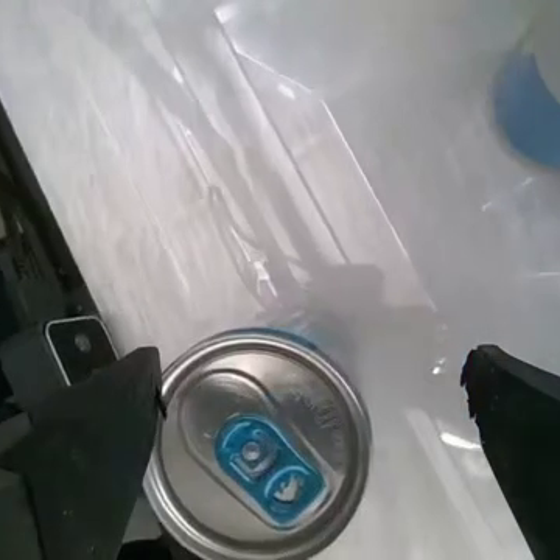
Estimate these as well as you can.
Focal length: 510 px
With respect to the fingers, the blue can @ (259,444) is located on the left.
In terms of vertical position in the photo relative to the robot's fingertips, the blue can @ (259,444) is further down.
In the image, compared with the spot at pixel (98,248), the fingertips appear lower.
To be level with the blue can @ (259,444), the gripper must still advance 13 mm.
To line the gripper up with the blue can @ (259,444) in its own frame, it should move 13 mm to the left and 31 mm down.
